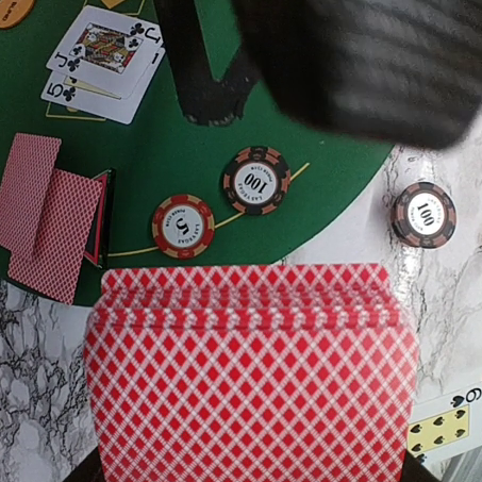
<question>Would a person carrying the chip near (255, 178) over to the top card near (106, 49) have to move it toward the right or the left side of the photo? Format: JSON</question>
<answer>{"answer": "left"}</answer>
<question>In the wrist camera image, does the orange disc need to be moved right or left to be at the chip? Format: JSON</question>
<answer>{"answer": "right"}</answer>
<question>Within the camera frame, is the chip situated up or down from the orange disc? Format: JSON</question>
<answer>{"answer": "down"}</answer>
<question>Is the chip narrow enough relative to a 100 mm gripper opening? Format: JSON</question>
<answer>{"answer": true}</answer>
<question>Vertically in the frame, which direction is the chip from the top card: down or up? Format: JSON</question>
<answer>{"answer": "down"}</answer>
